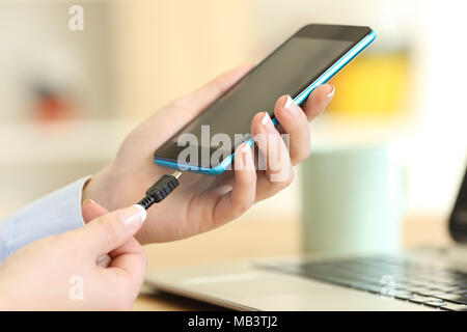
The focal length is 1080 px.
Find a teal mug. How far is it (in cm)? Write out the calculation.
Location: (352, 200)
Opposite edges: (348, 253), (355, 146)
Size in the image = sqrt((355 - 348)^2 + (253 - 146)^2) = 107 px
Real size ≈ 7.9 cm
Distance from the camera = focal length * real size / size in the image = 1080 * 7.9 / 107 = 79.7 cm
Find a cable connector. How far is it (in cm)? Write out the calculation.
Location: (160, 190)
Opposite edges: (141, 205), (181, 172)
Size in the image = sqrt((181 - 141)^2 + (205 - 172)^2) = 52 px
Real size ≈ 2.8 cm
Distance from the camera = focal length * real size / size in the image = 1080 * 2.8 / 52 = 58.2 cm
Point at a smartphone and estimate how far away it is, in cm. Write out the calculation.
Location: (263, 94)
Opposite edges: (161, 165), (358, 26)
Size in the image = sqrt((358 - 161)^2 + (165 - 26)^2) = 241 px
Real size ≈ 14.4 cm
Distance from the camera = focal length * real size / size in the image = 1080 * 14.4 / 241 = 64.5 cm
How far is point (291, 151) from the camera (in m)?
0.634
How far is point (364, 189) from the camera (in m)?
0.795
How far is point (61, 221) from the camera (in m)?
0.660
